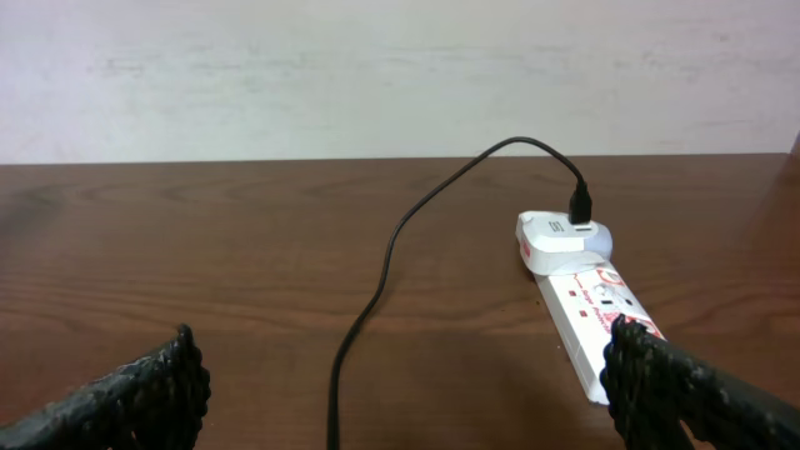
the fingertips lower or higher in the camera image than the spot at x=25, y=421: higher
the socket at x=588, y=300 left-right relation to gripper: right
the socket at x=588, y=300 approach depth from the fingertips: 17.9 cm
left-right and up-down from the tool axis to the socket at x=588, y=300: right 14.2 cm, then down 10.7 cm
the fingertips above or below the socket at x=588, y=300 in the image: below
